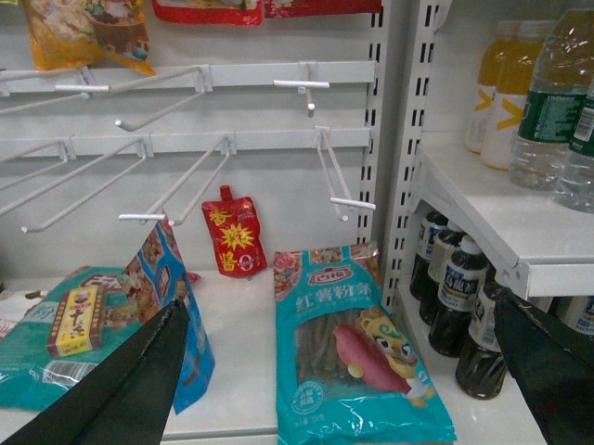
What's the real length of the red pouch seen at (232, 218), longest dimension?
178mm.
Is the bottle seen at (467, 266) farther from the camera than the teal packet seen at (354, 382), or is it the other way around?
The bottle.
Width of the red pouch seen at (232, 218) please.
92mm.
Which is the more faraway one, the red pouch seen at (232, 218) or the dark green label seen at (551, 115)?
The red pouch.
